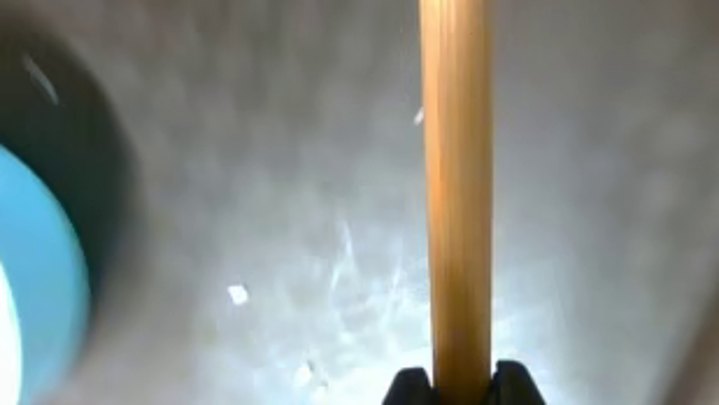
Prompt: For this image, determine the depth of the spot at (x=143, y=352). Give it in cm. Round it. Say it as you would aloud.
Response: twenty-seven centimetres

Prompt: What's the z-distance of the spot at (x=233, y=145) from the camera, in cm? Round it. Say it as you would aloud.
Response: twenty-four centimetres

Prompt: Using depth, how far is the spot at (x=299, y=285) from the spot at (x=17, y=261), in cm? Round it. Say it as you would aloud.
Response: eight centimetres

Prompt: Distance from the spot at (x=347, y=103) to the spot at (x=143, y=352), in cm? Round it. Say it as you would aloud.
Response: eleven centimetres

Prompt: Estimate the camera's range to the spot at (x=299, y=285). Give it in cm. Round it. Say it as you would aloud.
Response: twenty-five centimetres

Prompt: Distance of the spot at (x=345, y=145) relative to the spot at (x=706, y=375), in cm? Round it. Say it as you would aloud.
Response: twelve centimetres

